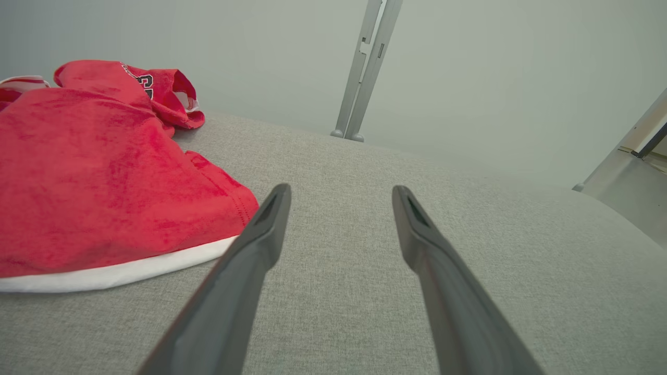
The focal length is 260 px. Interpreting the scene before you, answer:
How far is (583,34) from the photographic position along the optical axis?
25.78 inches

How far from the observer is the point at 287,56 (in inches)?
25.99

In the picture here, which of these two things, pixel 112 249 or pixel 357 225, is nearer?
pixel 112 249

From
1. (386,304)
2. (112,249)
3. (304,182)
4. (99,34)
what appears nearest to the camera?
(112,249)

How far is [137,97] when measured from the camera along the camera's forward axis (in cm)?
26.4

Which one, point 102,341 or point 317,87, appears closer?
point 102,341

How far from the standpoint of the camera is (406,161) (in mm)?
431

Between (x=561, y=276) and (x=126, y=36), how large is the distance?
3.189ft

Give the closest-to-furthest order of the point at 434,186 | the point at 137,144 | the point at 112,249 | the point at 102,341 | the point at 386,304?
the point at 102,341 < the point at 112,249 < the point at 386,304 < the point at 137,144 < the point at 434,186

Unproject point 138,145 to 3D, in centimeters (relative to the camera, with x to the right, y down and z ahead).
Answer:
(-18.4, -3.2, 23.5)

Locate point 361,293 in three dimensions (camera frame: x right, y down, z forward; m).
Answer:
(0.024, 0.096, 0.212)

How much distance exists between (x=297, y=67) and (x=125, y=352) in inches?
26.31

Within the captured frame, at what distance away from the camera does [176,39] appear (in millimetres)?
621

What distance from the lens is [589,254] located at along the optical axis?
33.6 centimetres

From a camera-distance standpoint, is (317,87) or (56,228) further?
(317,87)

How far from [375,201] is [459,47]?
1.948ft

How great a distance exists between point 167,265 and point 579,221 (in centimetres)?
58.7

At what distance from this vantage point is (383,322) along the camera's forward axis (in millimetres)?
197

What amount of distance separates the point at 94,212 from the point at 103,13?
2.309ft

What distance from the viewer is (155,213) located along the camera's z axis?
203 millimetres

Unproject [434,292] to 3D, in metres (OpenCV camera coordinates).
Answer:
(0.028, 0.031, 0.068)

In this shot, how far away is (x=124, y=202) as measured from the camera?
194mm

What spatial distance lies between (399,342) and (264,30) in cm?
69.2
